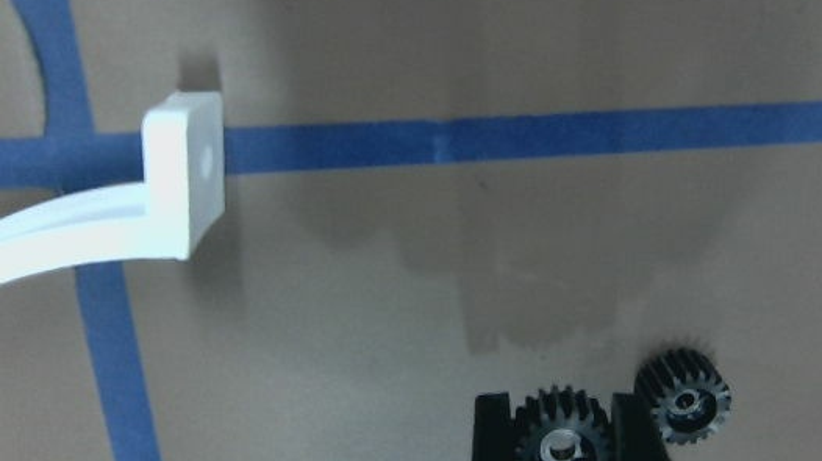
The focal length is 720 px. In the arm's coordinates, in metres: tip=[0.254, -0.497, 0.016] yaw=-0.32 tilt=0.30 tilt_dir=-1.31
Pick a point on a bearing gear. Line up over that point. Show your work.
Bearing gear: pixel (564, 443)
Going straight down, the gripper lands at: (558, 433)
Error right in the picture ≈ 0.001 m
Error up in the picture ≈ -0.003 m
Picture right, in the arm's axes = (cos(yaw), sin(yaw)) = (cos(-0.32), sin(-0.32)) = (0.949, -0.315)
Picture up, in the arm's axes = (-sin(yaw), cos(yaw)) = (0.315, 0.949)
Move = error right × picture right + error up × picture up = 0.001 × (0.949, -0.315) + (-0.003) × (0.315, 0.949) = (0.000, -0.003) m
New position = tip + move = (0.254, -0.497) + (0.000, -0.003) = (0.254, -0.500) m
Length of the move = √(0.000² + (-0.003)²) = 0.003 m
Lined up before moving (within 0.02 m)? 0.003 < 0.02, so yes
